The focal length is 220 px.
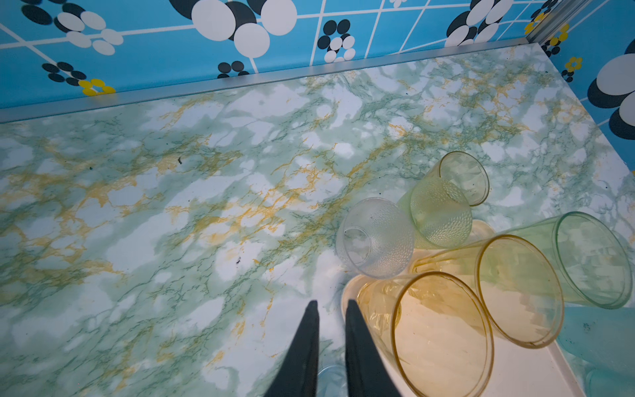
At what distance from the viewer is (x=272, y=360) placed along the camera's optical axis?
0.261 m

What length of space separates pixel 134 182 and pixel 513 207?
1.945ft

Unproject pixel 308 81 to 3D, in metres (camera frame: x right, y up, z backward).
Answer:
(-0.036, 0.176, -0.398)

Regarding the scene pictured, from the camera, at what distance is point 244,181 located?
1.052 ft

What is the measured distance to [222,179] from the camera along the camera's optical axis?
31.5 centimetres

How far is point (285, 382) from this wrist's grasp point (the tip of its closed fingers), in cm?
3.9

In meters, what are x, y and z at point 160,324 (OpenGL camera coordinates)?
(-0.190, -0.146, -0.252)

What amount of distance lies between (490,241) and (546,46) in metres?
0.734

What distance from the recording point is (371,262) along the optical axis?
0.224 meters

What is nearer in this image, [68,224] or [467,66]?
[68,224]

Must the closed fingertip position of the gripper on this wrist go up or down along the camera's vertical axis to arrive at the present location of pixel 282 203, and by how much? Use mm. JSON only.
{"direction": "up", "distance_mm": 28}

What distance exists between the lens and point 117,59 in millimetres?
310

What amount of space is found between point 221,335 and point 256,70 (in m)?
0.388

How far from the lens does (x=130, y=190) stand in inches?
11.33

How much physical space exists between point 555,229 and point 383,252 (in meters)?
0.168

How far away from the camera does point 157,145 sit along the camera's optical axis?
0.312 m

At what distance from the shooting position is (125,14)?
0.890 feet

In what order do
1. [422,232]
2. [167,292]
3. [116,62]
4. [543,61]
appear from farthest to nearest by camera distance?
[543,61] → [116,62] → [167,292] → [422,232]

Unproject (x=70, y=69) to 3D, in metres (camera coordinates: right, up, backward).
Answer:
(-0.348, 0.148, -0.299)

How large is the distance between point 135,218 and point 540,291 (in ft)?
1.463

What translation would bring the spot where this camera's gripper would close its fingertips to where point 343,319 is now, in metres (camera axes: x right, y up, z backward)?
(0.021, -0.111, -0.193)

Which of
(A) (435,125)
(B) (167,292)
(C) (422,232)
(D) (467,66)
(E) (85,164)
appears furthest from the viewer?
(D) (467,66)

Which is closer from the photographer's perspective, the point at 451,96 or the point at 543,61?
the point at 451,96

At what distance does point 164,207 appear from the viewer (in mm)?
290

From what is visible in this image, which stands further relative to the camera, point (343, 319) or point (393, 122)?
point (393, 122)

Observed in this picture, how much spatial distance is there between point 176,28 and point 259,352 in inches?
16.04

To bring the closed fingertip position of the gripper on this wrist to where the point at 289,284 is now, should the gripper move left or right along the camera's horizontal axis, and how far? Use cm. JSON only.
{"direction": "left", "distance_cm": 4.9}
